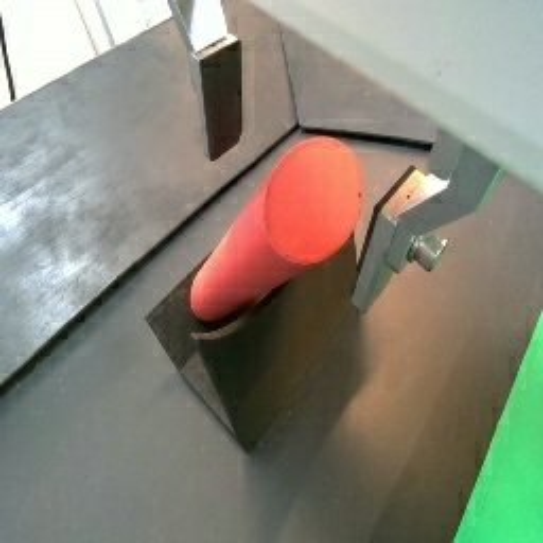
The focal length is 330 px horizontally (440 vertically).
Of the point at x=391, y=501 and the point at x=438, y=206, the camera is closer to the point at x=438, y=206.
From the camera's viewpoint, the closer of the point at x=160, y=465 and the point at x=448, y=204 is the point at x=448, y=204.
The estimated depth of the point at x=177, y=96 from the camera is 16.9 inches.
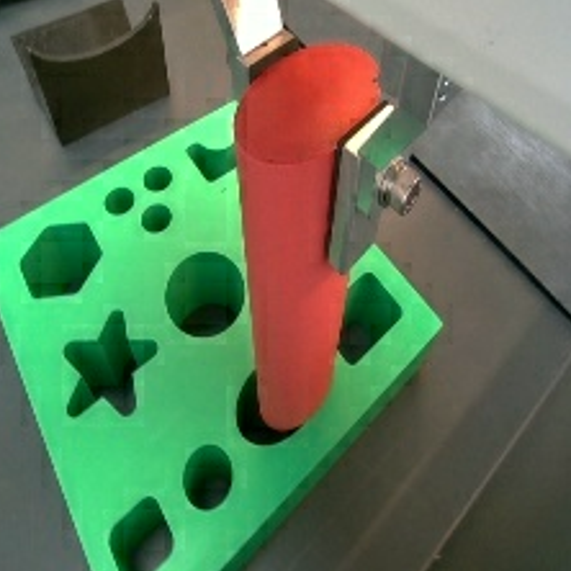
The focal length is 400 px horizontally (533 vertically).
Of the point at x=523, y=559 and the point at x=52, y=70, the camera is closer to the point at x=523, y=559.
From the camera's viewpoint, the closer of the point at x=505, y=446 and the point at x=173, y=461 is the point at x=173, y=461.
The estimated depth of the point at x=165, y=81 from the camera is 16.9 inches.
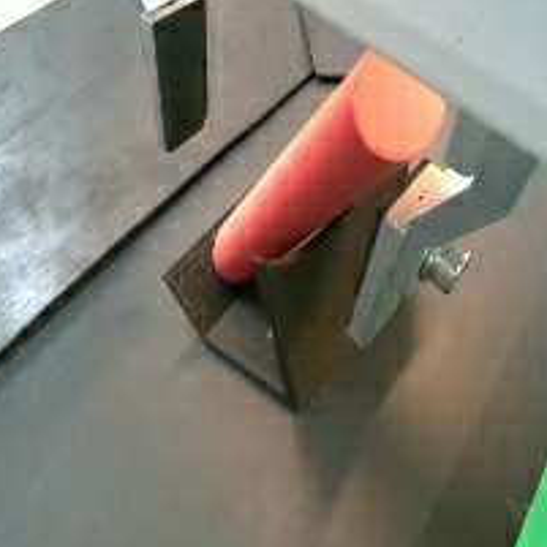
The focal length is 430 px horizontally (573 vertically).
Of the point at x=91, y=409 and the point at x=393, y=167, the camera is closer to the point at x=393, y=167.
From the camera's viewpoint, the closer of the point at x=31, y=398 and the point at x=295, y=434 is the point at x=295, y=434.
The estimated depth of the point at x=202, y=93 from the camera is 6.1 inches.
